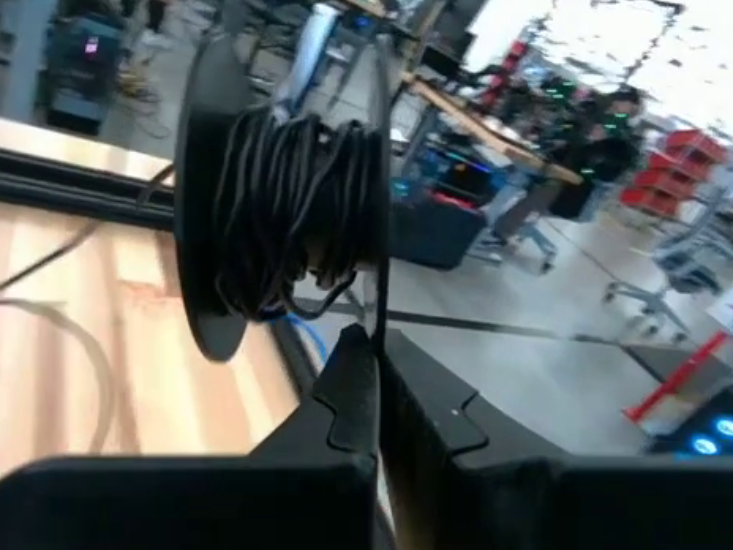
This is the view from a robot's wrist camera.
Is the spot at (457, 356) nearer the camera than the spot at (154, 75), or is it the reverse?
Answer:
The spot at (457, 356) sits closer.
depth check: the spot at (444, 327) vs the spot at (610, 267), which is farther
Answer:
The spot at (610, 267) is the more distant one.
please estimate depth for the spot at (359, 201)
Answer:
The depth is 0.4ft.
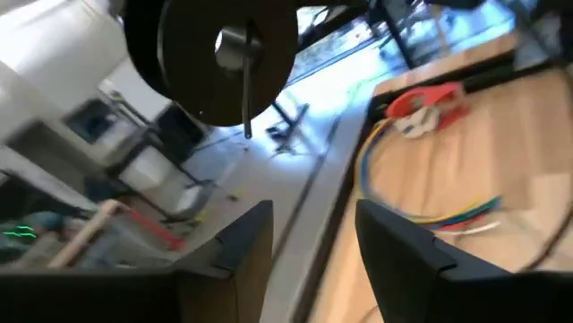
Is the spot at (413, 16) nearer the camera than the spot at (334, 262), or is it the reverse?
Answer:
The spot at (334, 262) sits closer.
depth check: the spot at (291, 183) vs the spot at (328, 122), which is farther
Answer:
The spot at (328, 122) is the more distant one.
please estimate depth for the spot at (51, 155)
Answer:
The depth is 12.0ft.
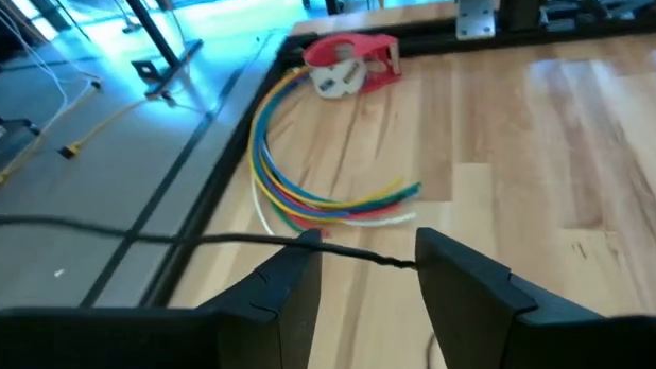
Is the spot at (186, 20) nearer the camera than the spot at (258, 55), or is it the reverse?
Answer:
The spot at (258, 55) sits closer.
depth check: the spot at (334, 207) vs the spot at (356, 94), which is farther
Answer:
The spot at (356, 94) is the more distant one.
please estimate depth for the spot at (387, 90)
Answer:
The depth is 1.6ft.
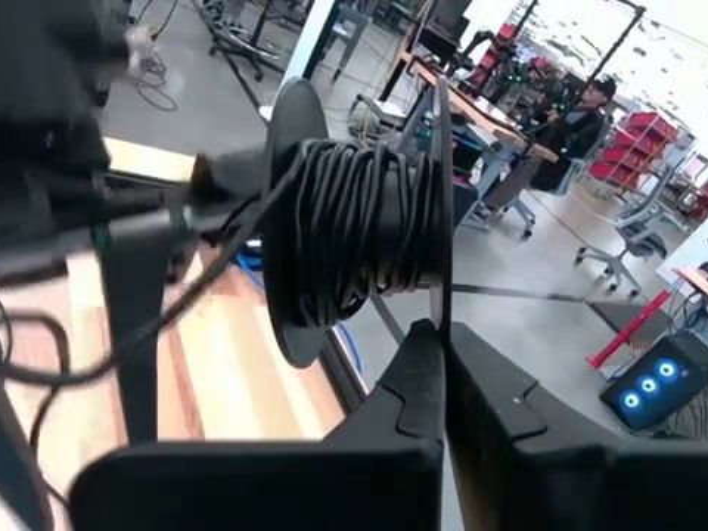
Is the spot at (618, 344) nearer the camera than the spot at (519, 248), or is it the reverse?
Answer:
The spot at (618, 344) sits closer.
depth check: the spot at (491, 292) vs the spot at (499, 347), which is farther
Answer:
The spot at (491, 292) is the more distant one.
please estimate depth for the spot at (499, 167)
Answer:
The depth is 10.6ft.
